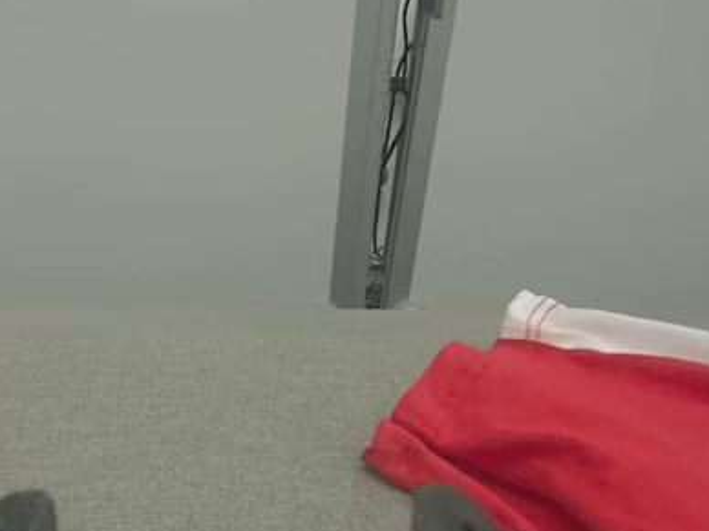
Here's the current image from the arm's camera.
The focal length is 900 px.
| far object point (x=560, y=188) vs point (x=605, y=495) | point (x=560, y=188) |
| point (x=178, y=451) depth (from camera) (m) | 0.31 |
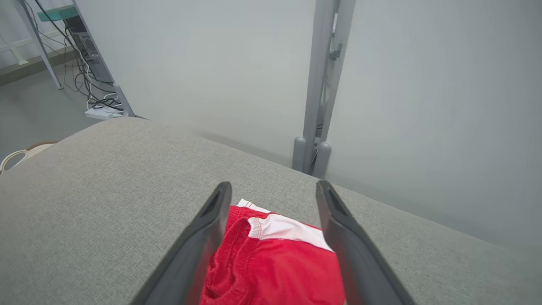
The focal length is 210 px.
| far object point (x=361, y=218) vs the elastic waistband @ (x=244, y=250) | point (x=361, y=218) |
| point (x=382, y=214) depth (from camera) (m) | 0.32 |
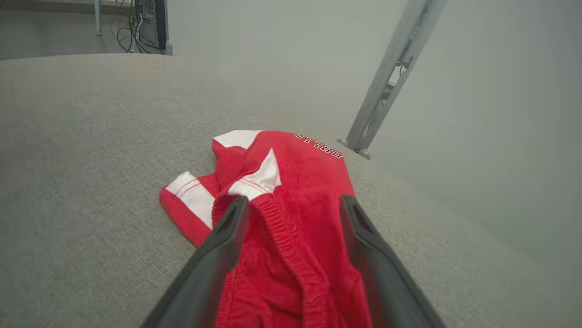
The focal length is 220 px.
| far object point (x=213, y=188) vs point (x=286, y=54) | point (x=286, y=54) |
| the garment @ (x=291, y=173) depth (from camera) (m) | 0.20 |
